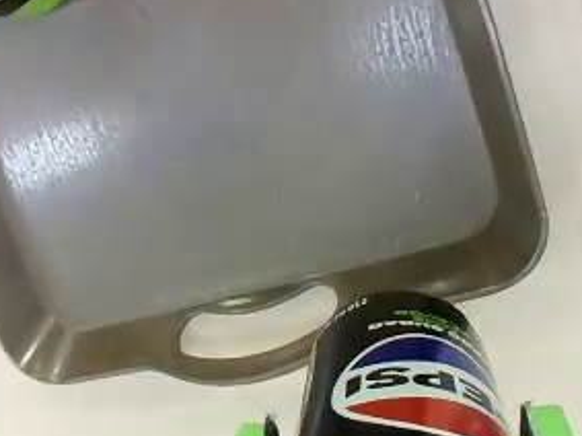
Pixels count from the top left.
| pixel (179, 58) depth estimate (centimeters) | 33.6 |
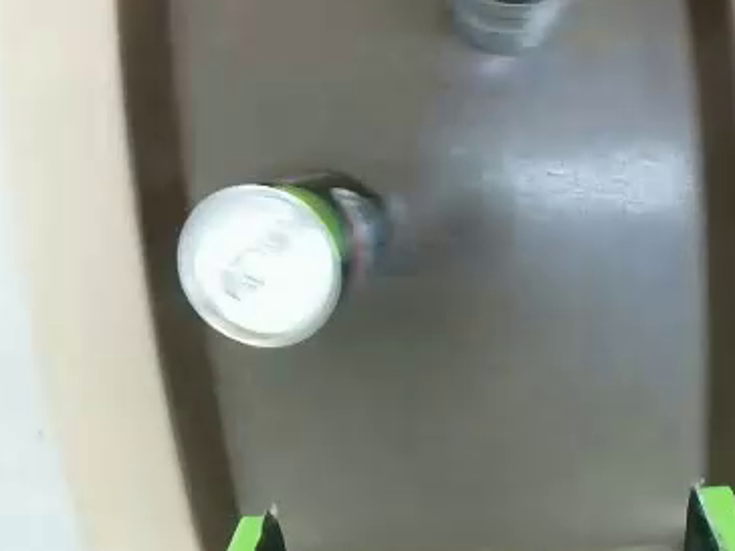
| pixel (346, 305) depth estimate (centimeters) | 35.6 |
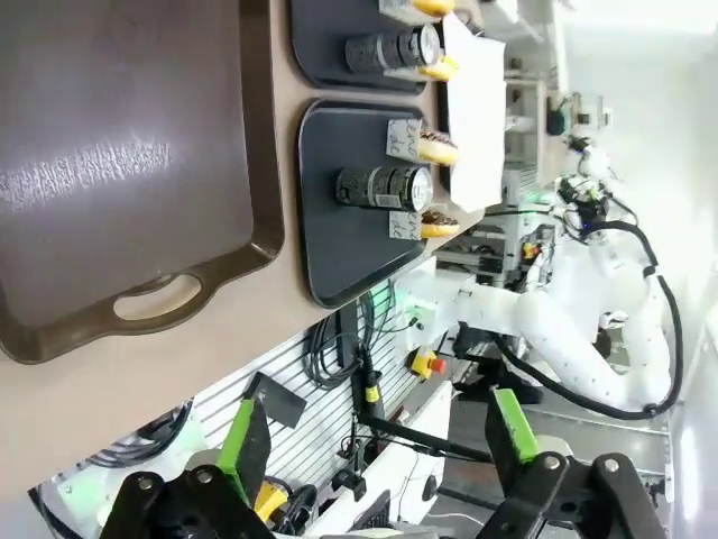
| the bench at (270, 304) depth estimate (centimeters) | 44.3 |
